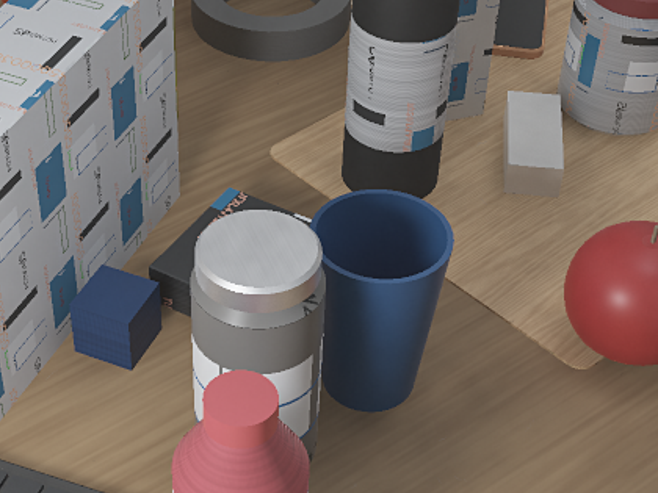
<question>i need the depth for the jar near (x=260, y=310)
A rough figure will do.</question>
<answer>58 cm.</answer>
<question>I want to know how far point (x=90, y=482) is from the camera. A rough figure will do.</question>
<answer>66 cm.</answer>
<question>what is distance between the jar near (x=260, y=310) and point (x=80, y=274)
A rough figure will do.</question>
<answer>18 cm.</answer>
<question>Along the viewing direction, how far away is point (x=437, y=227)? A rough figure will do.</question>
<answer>67 cm.</answer>
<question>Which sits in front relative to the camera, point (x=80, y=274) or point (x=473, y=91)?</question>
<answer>Point (x=80, y=274).</answer>
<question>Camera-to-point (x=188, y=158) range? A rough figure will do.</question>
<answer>86 cm.</answer>
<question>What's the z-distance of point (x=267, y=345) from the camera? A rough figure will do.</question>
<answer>60 cm.</answer>
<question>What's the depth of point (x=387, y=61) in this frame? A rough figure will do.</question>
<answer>77 cm.</answer>
